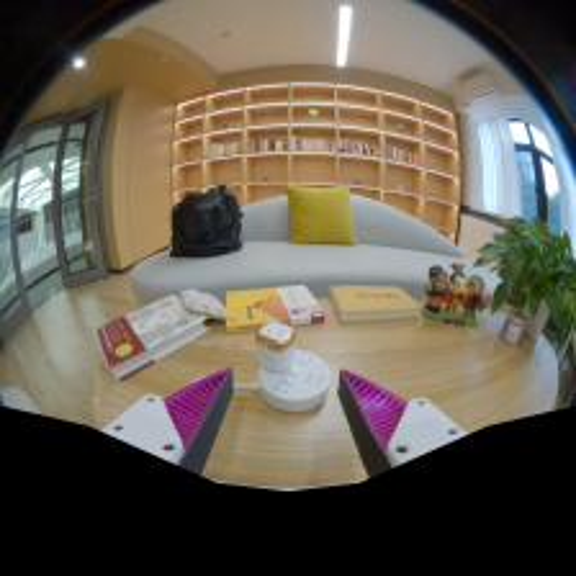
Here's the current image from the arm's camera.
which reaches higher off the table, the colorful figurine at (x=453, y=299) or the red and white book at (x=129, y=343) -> The colorful figurine.
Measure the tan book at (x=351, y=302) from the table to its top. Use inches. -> 1.1 inches.
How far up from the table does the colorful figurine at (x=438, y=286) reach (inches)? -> 4.4 inches.
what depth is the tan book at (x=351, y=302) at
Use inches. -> 19.2 inches.
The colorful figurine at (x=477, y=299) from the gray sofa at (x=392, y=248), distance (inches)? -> 37.3 inches.
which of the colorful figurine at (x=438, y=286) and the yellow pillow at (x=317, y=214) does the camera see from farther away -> The yellow pillow.
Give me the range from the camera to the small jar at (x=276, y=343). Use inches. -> 10.4 inches.
